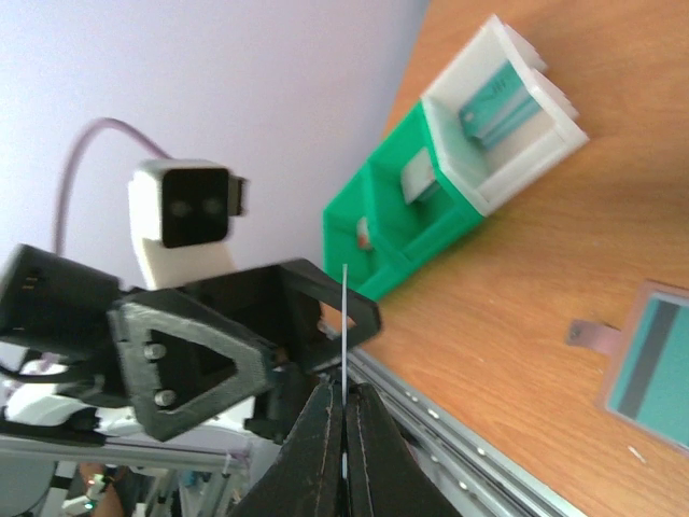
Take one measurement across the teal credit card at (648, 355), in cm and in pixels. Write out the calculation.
Physical size ≈ 8.7 cm
Edge pixels: (648, 302), (648, 429)
Size in pixels = 429 − 302 = 127 px
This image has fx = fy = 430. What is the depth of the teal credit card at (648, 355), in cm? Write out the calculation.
Depth = focal length × physical size / size in pixels = 430 × 8.7 / 127 = 29.5 cm
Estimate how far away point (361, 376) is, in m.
0.59
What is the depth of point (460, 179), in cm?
43.7
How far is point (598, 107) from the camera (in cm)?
39.9
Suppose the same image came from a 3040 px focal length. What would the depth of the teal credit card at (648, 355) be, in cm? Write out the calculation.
Depth = focal length × physical size / size in pixels = 3040 × 8.7 / 127 = 208.3 cm
